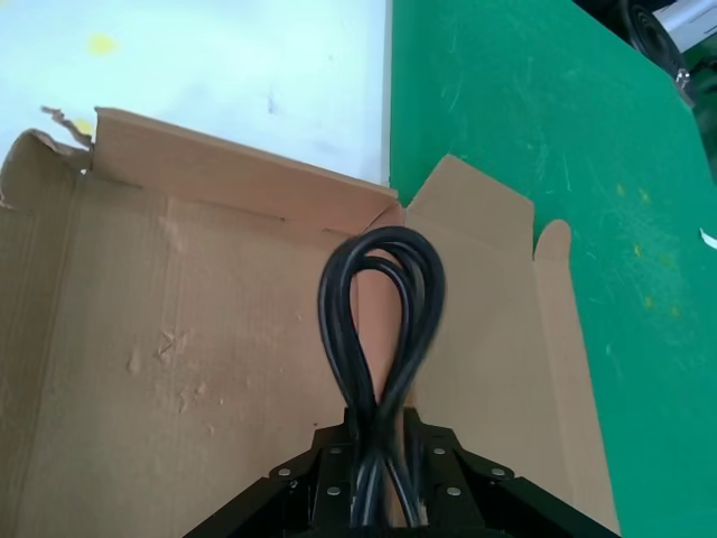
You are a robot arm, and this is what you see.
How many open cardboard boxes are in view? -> One
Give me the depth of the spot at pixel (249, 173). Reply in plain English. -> 9.8 inches.
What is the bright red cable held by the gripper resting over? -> The cable held by the gripper is black, not red, and it is over an open cardboard box.
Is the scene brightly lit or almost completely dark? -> Brightly lit
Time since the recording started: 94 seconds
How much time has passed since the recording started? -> 94 seconds
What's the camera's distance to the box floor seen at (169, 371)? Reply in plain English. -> That's 9.2 inches.
